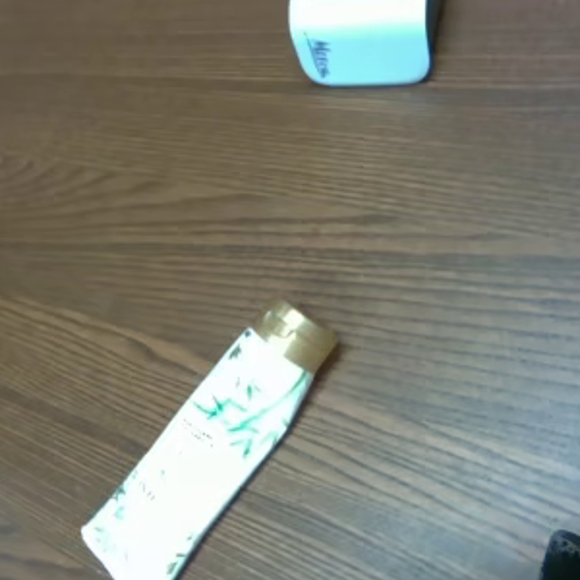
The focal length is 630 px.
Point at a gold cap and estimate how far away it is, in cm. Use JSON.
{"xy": [302, 339], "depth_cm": 36.5}
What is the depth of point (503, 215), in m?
0.37
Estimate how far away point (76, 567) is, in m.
0.43
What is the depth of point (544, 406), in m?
0.34
